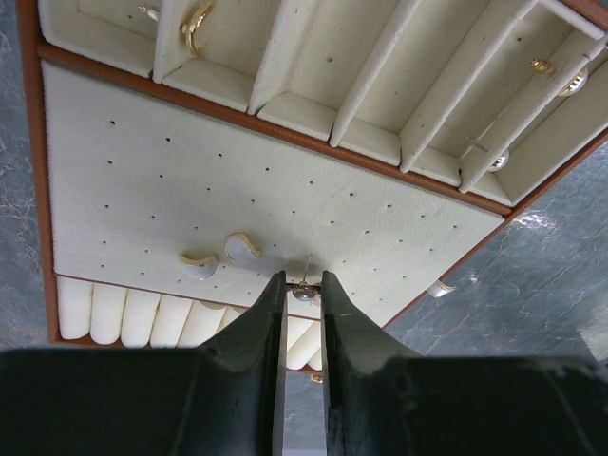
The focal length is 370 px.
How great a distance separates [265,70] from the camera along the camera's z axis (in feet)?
0.306

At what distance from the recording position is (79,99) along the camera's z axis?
93 mm

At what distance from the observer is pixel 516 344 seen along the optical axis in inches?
10.93

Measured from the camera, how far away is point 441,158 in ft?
0.428

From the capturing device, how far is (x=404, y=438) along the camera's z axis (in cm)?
3.3

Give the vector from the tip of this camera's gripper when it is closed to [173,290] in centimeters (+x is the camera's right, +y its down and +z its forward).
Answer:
(-5.5, 0.7, 0.7)

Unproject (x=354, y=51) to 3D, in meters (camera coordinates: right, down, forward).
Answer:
(0.013, -0.052, 0.108)

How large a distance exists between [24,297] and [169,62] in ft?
0.562

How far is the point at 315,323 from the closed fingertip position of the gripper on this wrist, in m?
0.049

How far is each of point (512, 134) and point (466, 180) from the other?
0.064 feet

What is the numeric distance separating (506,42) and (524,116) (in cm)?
2.2

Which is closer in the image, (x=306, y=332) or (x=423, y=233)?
(x=423, y=233)

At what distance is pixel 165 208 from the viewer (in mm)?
122

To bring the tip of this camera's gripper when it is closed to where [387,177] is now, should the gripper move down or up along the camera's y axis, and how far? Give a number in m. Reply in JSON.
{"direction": "up", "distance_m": 0.035}

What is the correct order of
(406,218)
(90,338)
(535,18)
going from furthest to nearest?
(90,338) > (406,218) > (535,18)

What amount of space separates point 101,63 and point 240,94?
0.111 ft

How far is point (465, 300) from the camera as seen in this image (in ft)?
0.736

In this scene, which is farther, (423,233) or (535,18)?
(423,233)

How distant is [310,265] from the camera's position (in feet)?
0.490

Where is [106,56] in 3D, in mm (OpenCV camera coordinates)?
(-48, -41, 87)

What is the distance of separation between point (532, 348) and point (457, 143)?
228 millimetres

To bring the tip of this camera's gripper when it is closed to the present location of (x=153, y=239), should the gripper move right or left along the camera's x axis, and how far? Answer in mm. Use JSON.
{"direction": "left", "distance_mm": 54}

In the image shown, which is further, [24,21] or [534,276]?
[534,276]

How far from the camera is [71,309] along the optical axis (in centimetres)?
16.4

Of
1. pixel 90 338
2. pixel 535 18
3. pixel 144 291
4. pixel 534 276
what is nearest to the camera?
pixel 535 18

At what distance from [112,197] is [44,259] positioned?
0.046 m

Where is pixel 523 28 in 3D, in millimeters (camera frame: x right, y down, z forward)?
(61, -58, 105)
